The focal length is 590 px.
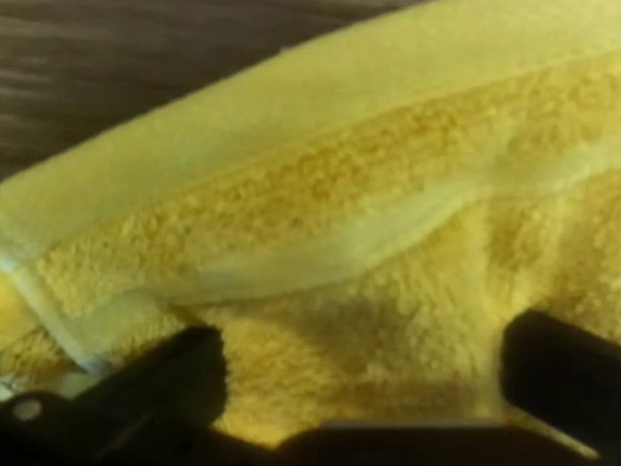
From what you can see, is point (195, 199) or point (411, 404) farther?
point (411, 404)

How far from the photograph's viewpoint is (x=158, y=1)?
109 millimetres

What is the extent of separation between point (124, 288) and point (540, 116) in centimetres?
9.0

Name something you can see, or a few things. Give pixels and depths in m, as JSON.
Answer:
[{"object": "folded towel", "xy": [356, 218], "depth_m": 0.121}]

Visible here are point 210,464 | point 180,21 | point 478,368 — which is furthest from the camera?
point 478,368

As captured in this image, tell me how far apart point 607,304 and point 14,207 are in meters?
0.126

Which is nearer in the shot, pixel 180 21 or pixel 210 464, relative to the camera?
pixel 210 464

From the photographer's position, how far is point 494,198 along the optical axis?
0.127 metres

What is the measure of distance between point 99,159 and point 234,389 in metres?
0.060

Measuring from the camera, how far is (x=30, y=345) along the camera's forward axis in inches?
4.78

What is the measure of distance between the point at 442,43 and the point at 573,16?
24mm

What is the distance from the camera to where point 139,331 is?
125 mm

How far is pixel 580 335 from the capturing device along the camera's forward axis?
123 millimetres

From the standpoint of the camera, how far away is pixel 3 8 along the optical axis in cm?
10.4

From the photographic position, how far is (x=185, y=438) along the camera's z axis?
85 mm

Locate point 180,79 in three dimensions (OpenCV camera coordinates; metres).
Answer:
(-0.026, -0.031, 0.115)

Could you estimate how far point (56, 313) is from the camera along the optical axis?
4.72 inches

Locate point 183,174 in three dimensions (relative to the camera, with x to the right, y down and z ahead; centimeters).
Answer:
(-2.5, -1.2, 11.5)
